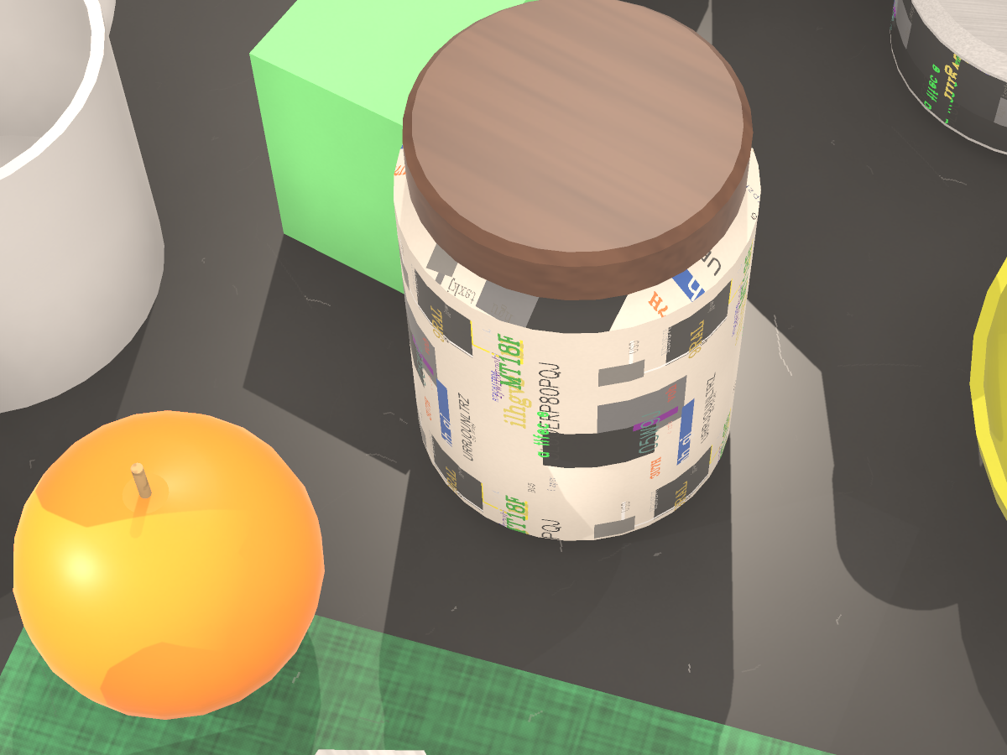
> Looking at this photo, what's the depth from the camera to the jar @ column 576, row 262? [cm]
Roughly 38.3 cm.
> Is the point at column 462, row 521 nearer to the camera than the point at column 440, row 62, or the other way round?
The point at column 440, row 62.
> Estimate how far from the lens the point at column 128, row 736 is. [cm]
Roughly 45.0 cm.
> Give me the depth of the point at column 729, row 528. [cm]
Roughly 47.5 cm.
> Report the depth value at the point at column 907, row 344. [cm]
Roughly 50.2 cm.
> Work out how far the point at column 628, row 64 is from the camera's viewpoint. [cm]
Roughly 40.7 cm.
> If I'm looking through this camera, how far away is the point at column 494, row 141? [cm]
Roughly 39.7 cm.
